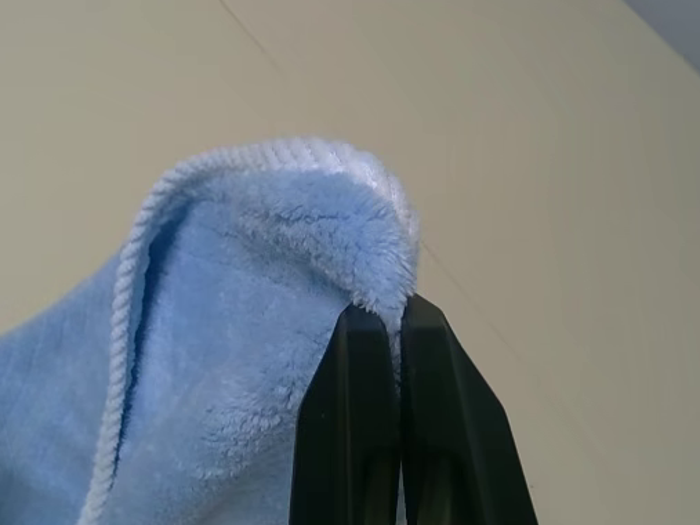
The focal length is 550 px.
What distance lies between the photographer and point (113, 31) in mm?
392

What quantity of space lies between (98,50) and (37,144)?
0.085 m

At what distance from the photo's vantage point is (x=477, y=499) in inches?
2.90

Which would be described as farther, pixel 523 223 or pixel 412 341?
pixel 523 223

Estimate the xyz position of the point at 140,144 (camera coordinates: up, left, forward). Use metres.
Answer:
(0.080, 0.143, 0.369)

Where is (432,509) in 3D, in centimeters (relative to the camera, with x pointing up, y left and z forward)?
(-3.8, -1.3, 8.3)

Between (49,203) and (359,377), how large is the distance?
1.031 feet

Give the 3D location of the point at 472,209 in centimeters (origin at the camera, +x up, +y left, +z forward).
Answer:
(4.2, -9.8, 43.8)

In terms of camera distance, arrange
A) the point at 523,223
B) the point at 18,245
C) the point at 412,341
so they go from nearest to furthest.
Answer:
the point at 412,341
the point at 18,245
the point at 523,223

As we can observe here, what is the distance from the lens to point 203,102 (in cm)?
39.4

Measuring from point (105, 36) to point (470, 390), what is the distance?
39.9 centimetres

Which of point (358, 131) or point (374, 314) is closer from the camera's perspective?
point (374, 314)

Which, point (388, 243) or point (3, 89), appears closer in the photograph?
point (388, 243)

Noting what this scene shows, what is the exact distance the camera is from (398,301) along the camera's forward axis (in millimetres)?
117

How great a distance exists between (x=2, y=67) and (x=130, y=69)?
3.15 inches

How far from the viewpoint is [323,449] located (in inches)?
3.23

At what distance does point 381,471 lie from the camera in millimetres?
82

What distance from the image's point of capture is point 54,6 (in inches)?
15.11

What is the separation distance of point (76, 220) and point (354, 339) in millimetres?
295

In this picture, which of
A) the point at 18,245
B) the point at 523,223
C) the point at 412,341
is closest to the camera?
the point at 412,341

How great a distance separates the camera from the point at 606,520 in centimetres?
38.8

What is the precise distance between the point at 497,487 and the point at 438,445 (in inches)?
0.40

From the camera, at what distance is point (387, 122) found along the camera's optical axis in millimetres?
439
